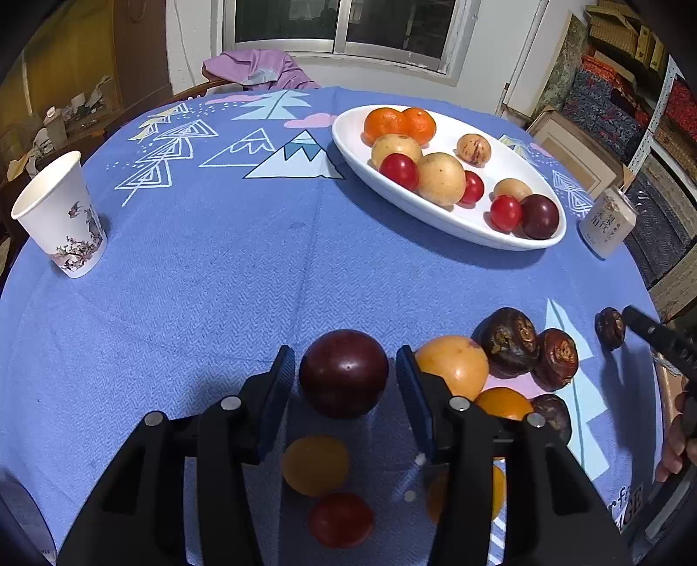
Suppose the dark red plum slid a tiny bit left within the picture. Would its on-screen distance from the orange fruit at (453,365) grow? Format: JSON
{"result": "yes"}
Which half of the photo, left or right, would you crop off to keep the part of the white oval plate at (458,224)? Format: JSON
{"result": "left"}
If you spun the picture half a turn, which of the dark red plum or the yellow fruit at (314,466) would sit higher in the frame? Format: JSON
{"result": "the yellow fruit"}
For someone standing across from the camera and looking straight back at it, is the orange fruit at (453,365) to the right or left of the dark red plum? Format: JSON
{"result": "left"}
